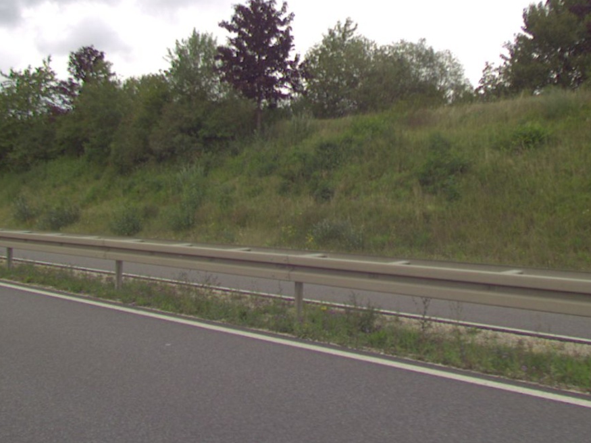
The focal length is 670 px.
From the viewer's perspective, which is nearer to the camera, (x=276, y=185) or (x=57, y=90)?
(x=276, y=185)

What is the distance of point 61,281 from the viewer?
12.2 meters

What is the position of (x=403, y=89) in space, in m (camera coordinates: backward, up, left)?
(-40.03, 7.75, -6.54)

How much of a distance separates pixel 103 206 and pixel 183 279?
1068 inches

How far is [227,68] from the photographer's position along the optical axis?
38.1 m

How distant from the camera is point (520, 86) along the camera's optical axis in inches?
1443

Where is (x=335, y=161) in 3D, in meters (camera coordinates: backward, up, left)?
(-30.64, 2.70, -1.83)

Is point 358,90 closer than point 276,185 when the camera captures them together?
No

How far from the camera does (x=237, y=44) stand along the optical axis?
36.2 metres

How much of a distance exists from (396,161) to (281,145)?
8961 mm

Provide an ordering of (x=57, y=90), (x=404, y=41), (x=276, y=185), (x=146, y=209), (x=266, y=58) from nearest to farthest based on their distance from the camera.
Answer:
(x=276, y=185) < (x=146, y=209) < (x=266, y=58) < (x=404, y=41) < (x=57, y=90)

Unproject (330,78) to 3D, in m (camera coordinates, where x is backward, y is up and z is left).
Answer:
(-41.06, 8.59, -2.17)

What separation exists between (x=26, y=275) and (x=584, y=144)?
1871cm

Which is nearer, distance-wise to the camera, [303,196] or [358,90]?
[303,196]

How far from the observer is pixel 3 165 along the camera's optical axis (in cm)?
5494

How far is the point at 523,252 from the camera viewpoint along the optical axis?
1955 centimetres

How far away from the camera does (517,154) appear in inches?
965

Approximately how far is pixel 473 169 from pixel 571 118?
4531mm

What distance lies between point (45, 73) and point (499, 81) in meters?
37.8

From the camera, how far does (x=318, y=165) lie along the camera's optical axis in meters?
30.4

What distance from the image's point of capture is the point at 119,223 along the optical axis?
32418 mm

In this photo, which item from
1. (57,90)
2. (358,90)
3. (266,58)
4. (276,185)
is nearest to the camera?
(276,185)

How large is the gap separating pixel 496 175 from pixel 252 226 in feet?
34.0
